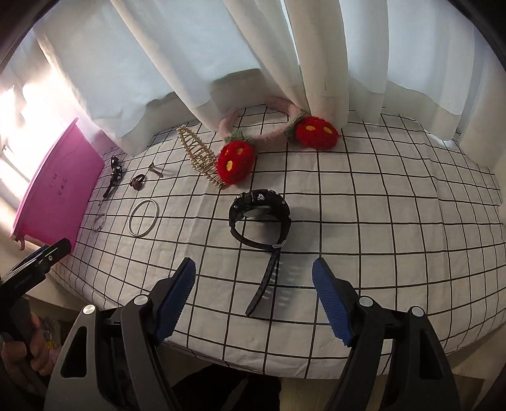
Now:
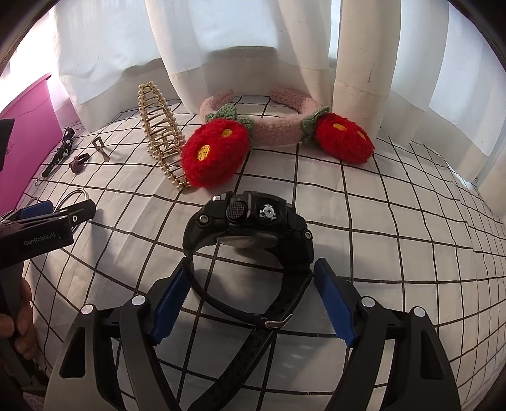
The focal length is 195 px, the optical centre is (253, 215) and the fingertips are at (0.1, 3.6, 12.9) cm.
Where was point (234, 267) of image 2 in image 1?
[255, 223]
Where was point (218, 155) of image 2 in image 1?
[238, 165]
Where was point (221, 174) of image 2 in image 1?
[242, 175]
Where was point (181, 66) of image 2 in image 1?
[196, 103]
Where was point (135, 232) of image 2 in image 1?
[199, 216]
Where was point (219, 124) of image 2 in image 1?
[234, 146]
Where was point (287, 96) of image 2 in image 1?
[277, 104]
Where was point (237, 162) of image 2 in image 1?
[250, 165]
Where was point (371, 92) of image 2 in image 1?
[330, 96]
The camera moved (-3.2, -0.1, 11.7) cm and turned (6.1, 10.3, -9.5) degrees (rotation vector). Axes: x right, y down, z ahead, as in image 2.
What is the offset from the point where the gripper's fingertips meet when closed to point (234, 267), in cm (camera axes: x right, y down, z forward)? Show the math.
Same point in image 1: (255, 223)
Lens distortion: small
Corrected for the turn = (255, 223) rotated by (-6.1, -10.3, 9.5) degrees = (216, 241)
Disparity in y = 241 - 267 = -26 px
Pixels from centre = 241 - 215 = 26 px
Depth = (focal length × move down - pixels from centre × move ahead) / disparity = (195 × (-0.1) - 26 × 11.7) / (-26) = (-19.5 - 304.2) / (-26) = -323.7 / (-26) = 12.4 cm
Right of the camera = (x - centre x) × depth / focal length = (234 - 253) × 12.4 / 195 = -1.2 cm
Down from the camera = (y - centre y) × depth / focal length = (267 - 215) × 12.4 / 195 = 3.3 cm
From the fingertips = (right, down, depth) - fingertips = (-1.2, 3.3, 12.4) - (0.1, 3.6, 12.9) = (-1.3, -0.3, -0.5) cm
Between the fingers? yes
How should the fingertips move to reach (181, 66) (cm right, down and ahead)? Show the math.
Same point in image 1: (196, 103)
Lens distortion: too large to triangulate
Depth by eye ≈ 17.9 cm
Right of the camera ≈ -9.2 cm
Down from the camera ≈ -18.7 cm
From the fingertips = (right, down, depth) - fingertips = (-9.2, -18.7, 17.9) - (0.1, 3.6, 12.9) = (-9.3, -22.3, 5.0) cm
Between the fingers? no
